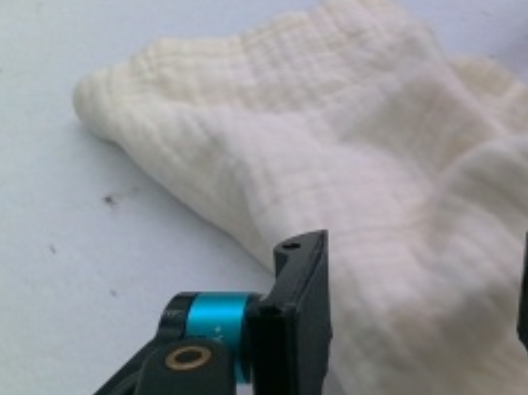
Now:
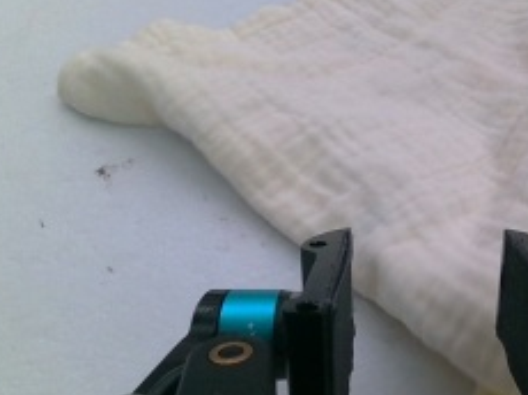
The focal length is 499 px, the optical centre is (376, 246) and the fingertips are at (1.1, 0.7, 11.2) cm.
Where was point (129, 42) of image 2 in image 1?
[125, 67]
